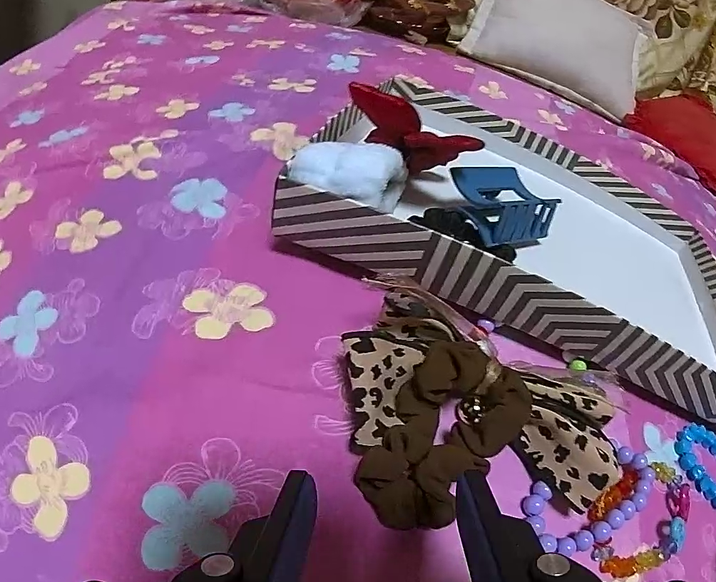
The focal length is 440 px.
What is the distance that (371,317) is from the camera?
21.8 centimetres

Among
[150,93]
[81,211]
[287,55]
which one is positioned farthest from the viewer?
[287,55]

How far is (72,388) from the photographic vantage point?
0.161 metres

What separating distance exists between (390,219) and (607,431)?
0.158 meters

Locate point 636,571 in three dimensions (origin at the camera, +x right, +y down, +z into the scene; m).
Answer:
(0.129, 0.124, 0.140)

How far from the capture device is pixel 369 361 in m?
0.171

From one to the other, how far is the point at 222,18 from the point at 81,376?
642 millimetres

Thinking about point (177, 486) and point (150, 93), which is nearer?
point (177, 486)

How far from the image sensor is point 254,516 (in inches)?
5.61

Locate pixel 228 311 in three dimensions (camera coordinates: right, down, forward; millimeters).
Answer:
(-62, 8, 204)

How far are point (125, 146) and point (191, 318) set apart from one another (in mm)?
186

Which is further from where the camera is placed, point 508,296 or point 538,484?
point 508,296

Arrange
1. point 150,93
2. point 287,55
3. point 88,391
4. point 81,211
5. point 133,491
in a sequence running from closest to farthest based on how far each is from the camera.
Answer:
point 133,491 → point 88,391 → point 81,211 → point 150,93 → point 287,55

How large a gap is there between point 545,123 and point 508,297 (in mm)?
367

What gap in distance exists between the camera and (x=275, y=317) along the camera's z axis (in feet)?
0.679

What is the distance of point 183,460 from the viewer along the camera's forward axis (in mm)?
152

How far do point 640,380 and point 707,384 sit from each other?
1.76 inches

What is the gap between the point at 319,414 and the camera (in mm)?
177

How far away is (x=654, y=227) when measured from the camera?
35.6cm

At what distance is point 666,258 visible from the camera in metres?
0.341

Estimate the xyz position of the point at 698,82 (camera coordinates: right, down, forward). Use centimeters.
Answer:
(81.3, -57.5, 75.8)

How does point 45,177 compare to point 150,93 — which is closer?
point 45,177

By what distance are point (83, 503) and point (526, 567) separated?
0.155 m
